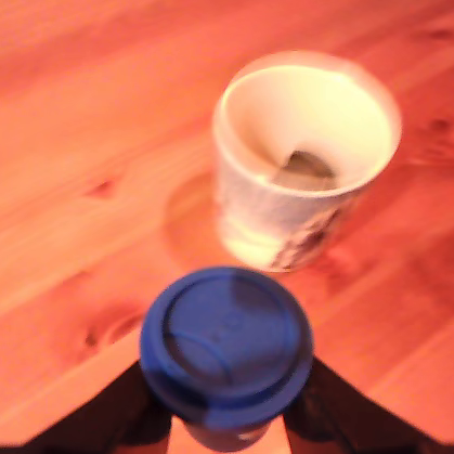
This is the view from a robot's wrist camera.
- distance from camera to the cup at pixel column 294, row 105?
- about 26.5 cm
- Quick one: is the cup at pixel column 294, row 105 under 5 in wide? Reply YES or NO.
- YES
